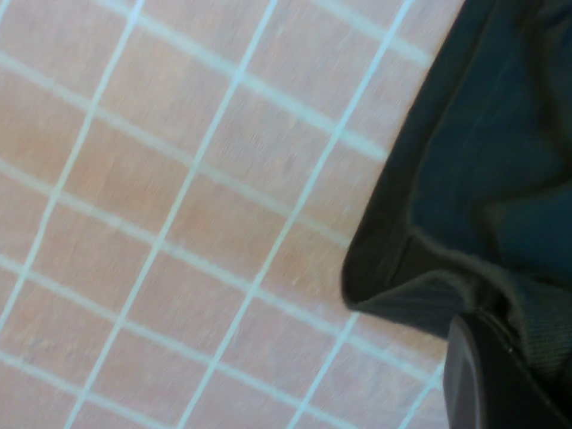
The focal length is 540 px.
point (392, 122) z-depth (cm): 23.0
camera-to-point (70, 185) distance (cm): 23.6
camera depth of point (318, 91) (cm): 22.8
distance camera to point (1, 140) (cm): 23.3
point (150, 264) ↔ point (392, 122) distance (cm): 12.4
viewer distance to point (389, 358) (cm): 25.3
